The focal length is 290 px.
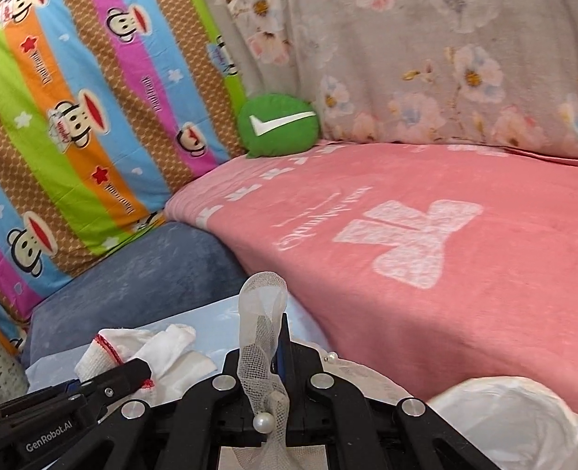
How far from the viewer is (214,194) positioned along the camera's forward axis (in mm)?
978

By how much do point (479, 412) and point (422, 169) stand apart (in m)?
0.601

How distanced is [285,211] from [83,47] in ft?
3.014

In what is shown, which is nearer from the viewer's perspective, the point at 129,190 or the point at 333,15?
the point at 333,15

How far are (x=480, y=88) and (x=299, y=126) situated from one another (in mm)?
748

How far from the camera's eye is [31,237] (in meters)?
0.697

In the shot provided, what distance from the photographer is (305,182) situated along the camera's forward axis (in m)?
0.835

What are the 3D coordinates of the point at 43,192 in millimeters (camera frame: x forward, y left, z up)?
(701, 812, 162)

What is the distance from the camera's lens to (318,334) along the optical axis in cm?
47.2

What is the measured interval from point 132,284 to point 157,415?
78.5cm

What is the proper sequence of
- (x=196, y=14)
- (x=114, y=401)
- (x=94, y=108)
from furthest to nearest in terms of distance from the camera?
(x=196, y=14) > (x=94, y=108) > (x=114, y=401)

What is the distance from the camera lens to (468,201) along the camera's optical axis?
1.677ft

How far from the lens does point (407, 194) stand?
1.991 ft

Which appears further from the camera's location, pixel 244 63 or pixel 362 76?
pixel 244 63

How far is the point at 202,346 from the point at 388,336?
11.64 inches

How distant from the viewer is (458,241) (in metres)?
0.427

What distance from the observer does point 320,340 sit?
1.525 ft

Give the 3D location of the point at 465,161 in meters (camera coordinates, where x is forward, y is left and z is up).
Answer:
(0.678, -0.489, 0.211)

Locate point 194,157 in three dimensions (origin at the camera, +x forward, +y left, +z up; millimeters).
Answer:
(1106, 379, 320)

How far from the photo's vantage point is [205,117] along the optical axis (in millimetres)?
1102

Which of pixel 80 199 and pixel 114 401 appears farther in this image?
pixel 80 199

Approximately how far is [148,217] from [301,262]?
0.793 m

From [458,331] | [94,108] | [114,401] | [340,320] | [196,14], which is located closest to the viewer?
[114,401]
